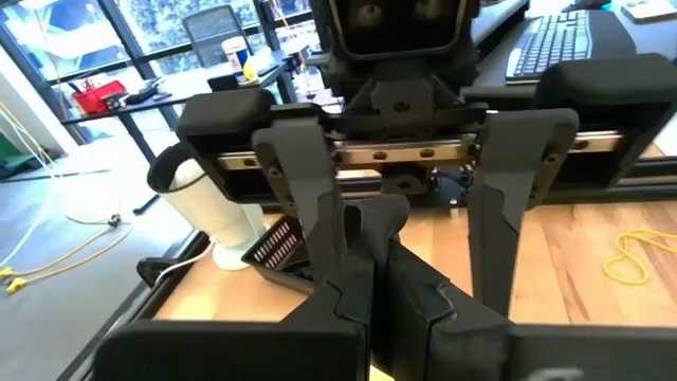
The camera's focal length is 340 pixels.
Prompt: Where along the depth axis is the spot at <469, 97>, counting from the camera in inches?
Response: 28.0

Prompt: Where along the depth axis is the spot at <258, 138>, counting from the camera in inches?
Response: 5.2

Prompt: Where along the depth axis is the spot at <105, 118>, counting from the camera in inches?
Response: 83.6

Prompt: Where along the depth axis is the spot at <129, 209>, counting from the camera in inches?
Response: 105.4

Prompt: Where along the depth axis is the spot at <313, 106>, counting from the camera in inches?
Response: 5.6

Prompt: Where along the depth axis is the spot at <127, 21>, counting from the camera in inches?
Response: 128.2

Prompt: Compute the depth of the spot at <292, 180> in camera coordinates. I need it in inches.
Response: 5.3

